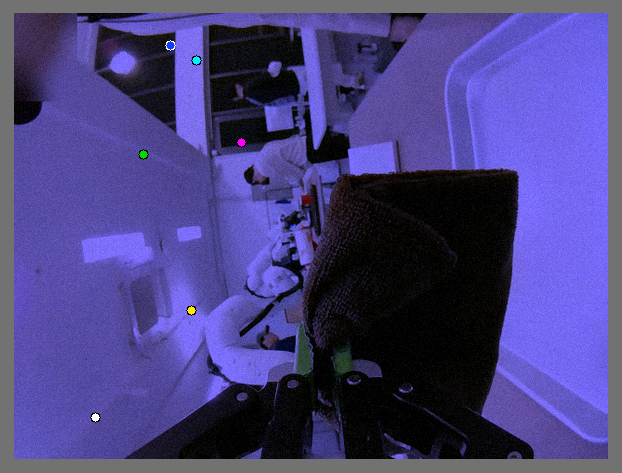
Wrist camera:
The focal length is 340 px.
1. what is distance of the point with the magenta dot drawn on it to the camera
Around 5.58 m.
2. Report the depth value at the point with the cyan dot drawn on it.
Around 5.22 m.
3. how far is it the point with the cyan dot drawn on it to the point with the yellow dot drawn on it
Around 4.22 m.
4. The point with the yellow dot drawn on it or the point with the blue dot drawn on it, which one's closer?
The point with the yellow dot drawn on it.
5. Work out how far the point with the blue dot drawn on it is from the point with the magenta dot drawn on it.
Around 2.37 m.
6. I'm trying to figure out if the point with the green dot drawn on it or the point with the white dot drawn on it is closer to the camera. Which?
The point with the white dot drawn on it.
